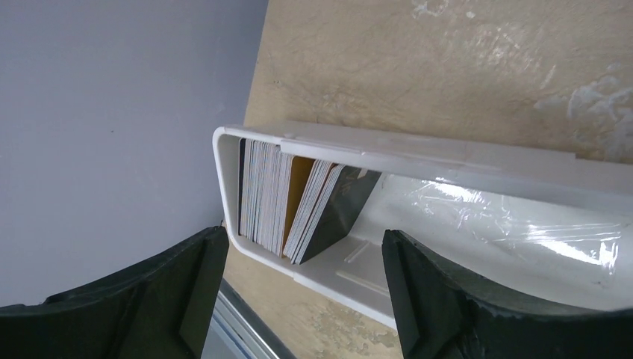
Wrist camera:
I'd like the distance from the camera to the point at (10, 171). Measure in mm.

The depth is 216 mm.

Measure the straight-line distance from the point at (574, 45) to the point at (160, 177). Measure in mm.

About 336 mm, straight-line.

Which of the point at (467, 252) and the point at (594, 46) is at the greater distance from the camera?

The point at (467, 252) is further away.

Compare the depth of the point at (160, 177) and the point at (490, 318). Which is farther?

The point at (160, 177) lies farther out.

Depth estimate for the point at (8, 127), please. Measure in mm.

201 mm.

